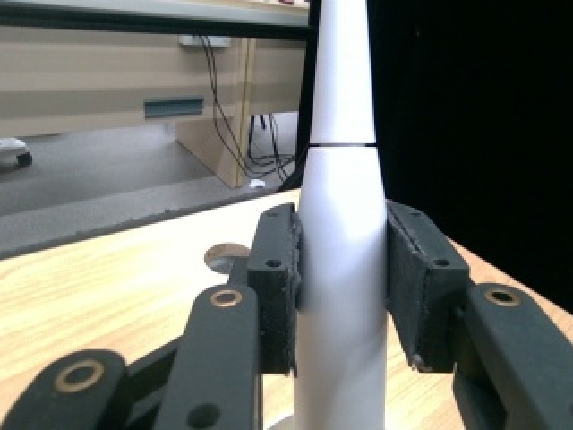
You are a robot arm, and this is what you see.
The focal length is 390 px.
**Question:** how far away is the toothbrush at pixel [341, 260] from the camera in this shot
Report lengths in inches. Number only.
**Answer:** 3.5

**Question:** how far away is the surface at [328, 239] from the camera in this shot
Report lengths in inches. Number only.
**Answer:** 3.6

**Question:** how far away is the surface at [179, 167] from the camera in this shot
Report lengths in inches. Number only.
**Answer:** 70.3

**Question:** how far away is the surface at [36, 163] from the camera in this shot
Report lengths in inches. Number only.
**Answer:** 65.0

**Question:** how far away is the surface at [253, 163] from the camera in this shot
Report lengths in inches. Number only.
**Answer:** 72.6

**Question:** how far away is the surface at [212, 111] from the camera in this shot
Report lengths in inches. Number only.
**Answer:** 57.3

